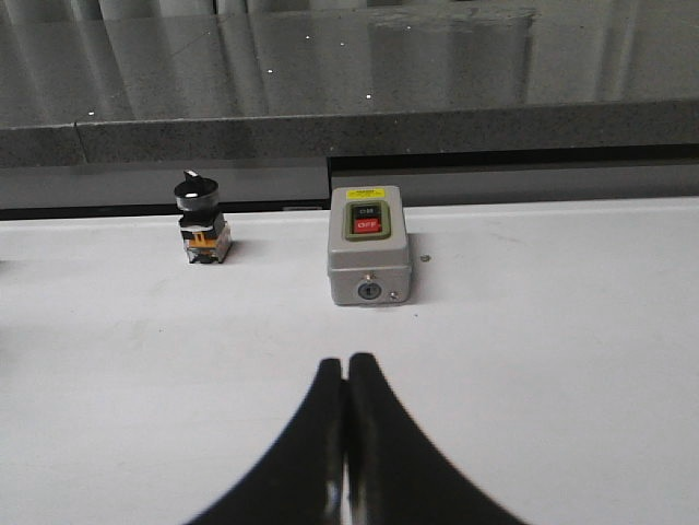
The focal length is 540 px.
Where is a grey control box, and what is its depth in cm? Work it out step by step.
Pixel: (369, 267)
Opposite edges: (328, 245), (407, 245)
Size in pixels = 407 - 328 = 79 px
Actual size ~ 5.5 cm
Distance from the camera = focal length * actual size / size in pixels = 540 * 5.5 / 79 = 37.6 cm
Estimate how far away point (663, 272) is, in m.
0.404
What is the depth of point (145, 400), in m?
0.329
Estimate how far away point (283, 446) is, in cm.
7.7
